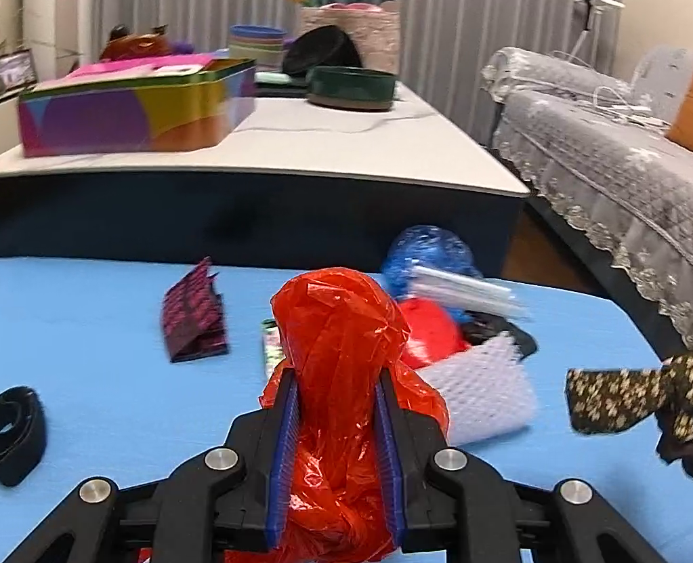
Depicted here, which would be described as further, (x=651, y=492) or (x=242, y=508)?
(x=651, y=492)

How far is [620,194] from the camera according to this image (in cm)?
82.2

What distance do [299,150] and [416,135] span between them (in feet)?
0.570

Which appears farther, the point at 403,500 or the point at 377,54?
the point at 377,54

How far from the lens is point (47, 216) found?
1.117 ft

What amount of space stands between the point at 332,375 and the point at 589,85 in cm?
189.5

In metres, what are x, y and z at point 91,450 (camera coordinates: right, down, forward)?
(-0.153, 0.102, 0.202)

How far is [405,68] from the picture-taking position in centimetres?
192.9

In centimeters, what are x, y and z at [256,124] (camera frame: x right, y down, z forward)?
(-10.6, -18.4, 46.0)

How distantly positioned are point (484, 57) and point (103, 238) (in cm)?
212.8

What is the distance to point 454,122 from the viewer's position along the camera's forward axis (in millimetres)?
2084

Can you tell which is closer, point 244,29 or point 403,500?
point 403,500

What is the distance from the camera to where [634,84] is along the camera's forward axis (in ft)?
4.699

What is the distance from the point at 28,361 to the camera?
247 mm

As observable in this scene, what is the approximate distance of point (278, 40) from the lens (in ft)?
2.421

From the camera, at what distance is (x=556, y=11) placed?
5.599 feet

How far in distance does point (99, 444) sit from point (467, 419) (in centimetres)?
22.0

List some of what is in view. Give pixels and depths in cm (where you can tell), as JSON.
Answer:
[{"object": "crumpled red plastic bag", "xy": [338, 377], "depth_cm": 10.4}, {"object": "blue table", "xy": [67, 363], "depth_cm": 25.4}, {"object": "black band", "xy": [11, 434]}, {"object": "dark red packet", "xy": [196, 318], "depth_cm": 27.5}, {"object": "white foam net", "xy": [480, 390]}]
